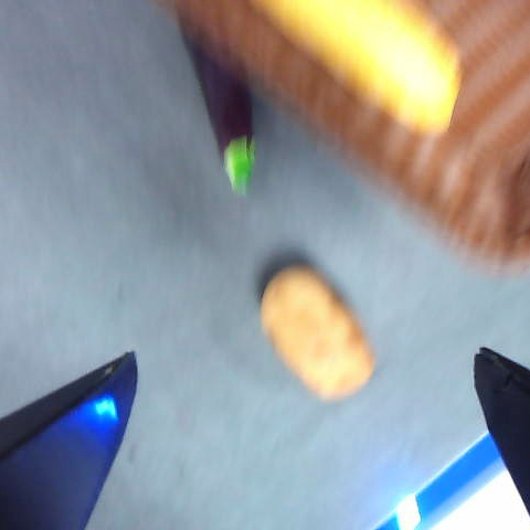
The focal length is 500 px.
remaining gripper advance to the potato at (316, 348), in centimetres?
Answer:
Around 16.7 cm forward.
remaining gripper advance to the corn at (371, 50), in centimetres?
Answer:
Around 12.7 cm forward.
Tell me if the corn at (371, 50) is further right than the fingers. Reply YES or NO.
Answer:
YES
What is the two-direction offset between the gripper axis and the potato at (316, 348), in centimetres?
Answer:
Move the gripper 0.6 cm right and 9.0 cm down.
